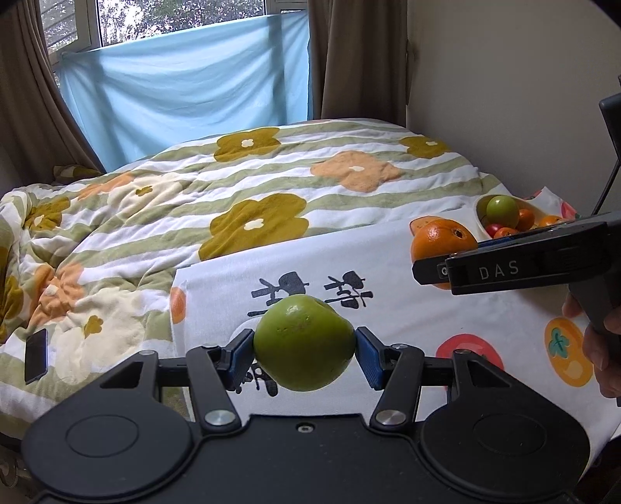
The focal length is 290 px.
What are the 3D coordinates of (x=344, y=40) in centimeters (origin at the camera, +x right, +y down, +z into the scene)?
(18.5, -110.5, 106.6)

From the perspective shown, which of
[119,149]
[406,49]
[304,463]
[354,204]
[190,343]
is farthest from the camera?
[119,149]

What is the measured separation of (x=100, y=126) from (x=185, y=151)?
0.62 m

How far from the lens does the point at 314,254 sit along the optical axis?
13.81 inches

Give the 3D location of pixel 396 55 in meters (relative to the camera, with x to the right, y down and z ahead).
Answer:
(0.477, -1.118, 1.153)

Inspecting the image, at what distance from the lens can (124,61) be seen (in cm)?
91.4

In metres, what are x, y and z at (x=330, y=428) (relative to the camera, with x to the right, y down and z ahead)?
(0.006, 0.037, 0.060)

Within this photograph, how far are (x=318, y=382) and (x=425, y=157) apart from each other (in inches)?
41.38

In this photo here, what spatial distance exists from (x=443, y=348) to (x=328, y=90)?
4.647 ft

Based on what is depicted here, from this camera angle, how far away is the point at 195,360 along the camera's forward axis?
92mm

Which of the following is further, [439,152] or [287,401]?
[439,152]

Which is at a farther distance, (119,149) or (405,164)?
(119,149)

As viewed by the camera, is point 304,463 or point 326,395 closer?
point 304,463

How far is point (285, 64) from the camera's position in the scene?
4.094ft

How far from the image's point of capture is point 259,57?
1176mm

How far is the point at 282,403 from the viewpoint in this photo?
22.3 centimetres

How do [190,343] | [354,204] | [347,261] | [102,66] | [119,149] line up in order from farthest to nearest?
[119,149] > [102,66] > [354,204] > [347,261] > [190,343]

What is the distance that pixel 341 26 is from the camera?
1.01 meters

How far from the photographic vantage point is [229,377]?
4.00 inches

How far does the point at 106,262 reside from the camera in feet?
2.10

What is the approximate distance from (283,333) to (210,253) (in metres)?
0.56

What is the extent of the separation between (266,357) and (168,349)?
40.1 centimetres

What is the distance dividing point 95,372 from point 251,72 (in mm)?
1457
